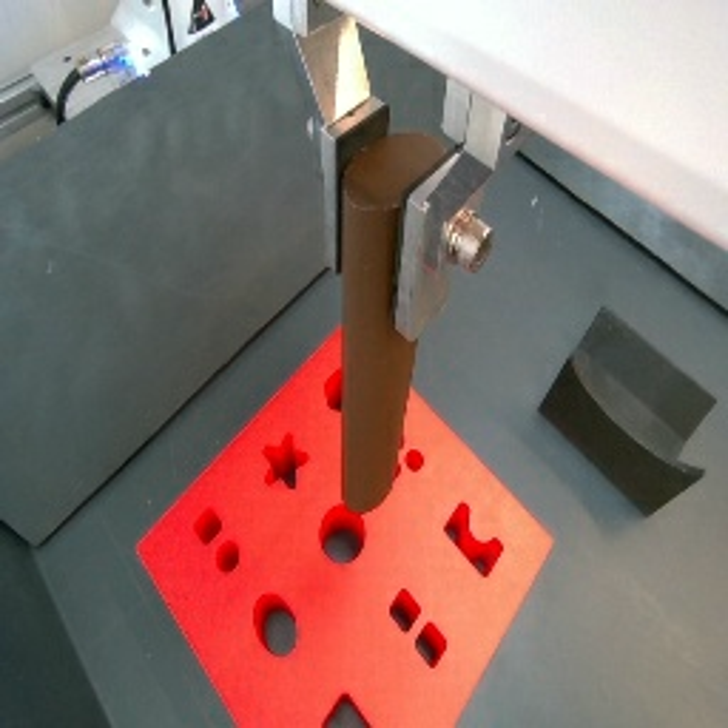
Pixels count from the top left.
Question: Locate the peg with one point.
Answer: (379, 328)

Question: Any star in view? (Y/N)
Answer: Y

